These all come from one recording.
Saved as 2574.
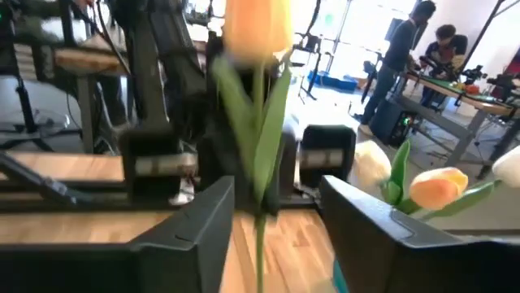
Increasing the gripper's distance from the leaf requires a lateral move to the left.
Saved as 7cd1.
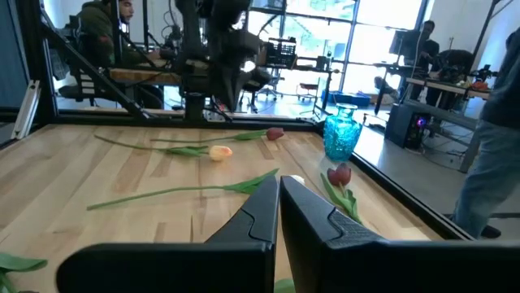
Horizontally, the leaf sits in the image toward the left.
